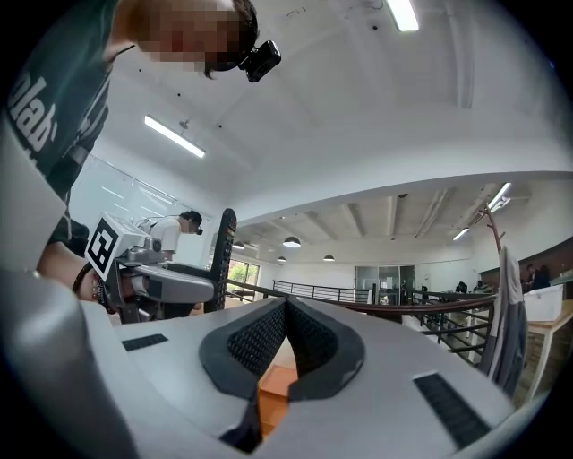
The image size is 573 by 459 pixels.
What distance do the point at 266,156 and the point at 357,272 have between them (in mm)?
6639

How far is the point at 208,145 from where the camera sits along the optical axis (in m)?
2.588

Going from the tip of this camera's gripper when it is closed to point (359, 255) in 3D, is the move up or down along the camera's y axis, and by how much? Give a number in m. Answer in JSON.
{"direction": "down", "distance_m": 1.205}

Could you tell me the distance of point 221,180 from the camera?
3.491 m

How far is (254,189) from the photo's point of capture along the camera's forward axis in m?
2.760

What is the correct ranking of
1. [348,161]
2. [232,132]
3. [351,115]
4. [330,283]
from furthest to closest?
[330,283] → [232,132] → [351,115] → [348,161]

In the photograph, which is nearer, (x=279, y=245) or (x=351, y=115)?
(x=351, y=115)

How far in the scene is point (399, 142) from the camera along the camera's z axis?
1224 millimetres

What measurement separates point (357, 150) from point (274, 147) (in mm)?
1847

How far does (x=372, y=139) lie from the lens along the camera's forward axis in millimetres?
1482

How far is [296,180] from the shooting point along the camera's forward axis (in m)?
2.056

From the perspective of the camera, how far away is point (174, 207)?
8.882ft

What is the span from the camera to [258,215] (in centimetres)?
232.7

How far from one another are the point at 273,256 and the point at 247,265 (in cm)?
146.2

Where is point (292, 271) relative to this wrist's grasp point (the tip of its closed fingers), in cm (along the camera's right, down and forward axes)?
(25.3, 226.8, 732.7)

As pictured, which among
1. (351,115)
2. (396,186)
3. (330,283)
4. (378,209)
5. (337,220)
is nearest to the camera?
(396,186)

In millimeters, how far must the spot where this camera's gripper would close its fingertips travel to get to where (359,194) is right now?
1605

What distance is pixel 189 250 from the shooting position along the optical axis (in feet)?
9.241

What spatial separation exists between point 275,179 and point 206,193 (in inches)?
81.77

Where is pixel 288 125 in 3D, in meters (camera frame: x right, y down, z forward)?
(0.015, -1.982, 2.194)

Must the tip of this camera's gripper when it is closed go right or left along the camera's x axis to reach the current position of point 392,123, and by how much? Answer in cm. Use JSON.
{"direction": "right", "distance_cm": 150.2}

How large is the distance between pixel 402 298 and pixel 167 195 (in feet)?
29.183

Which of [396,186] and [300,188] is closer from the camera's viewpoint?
[396,186]

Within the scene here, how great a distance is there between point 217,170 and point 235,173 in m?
0.556

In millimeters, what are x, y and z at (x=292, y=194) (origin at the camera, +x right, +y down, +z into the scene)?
(66, -538, 1999)

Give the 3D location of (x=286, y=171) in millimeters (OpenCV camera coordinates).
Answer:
(-34, -1043, 2320)
